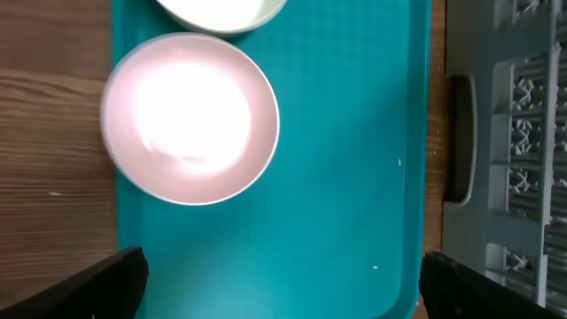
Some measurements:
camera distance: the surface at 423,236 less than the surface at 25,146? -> no
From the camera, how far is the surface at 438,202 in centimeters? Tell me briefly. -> Depth: 35.3 centimetres.
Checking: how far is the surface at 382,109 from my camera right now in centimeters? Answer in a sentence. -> It's 31.2 centimetres away.
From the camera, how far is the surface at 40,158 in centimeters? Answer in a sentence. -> I'd say 21.4 centimetres.
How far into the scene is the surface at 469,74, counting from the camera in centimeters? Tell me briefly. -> Somewhere near 31.9 centimetres.
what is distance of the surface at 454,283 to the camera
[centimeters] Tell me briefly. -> Estimated at 7.7 centimetres.
